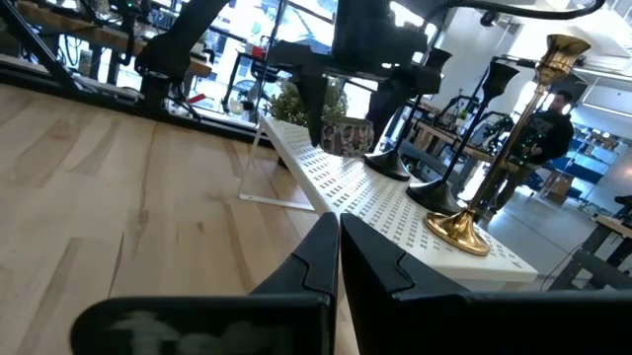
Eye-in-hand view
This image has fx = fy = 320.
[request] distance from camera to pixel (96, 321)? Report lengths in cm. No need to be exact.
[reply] 3
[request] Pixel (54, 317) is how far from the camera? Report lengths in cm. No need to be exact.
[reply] 24
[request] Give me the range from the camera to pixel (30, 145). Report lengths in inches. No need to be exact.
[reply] 16
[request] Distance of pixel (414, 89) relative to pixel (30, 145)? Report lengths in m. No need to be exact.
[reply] 0.48
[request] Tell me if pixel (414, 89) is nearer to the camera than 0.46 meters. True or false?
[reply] true
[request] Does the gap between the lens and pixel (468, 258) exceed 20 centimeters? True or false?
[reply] true
